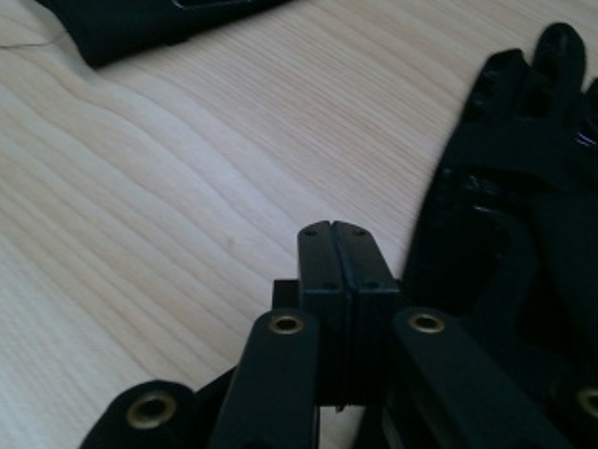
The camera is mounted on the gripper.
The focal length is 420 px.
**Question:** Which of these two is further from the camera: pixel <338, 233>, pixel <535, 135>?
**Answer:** Pixel <535, 135>.

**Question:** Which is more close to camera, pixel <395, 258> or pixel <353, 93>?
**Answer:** Pixel <395, 258>.

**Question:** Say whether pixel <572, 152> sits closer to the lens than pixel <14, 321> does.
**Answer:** No.

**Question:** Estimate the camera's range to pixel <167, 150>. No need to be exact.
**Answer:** About 0.16 metres.

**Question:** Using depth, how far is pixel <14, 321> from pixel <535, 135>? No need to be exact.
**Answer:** About 0.20 metres.

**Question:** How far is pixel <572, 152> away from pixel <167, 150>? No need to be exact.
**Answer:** About 0.16 metres.

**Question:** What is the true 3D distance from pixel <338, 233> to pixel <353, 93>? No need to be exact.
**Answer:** About 0.11 metres.

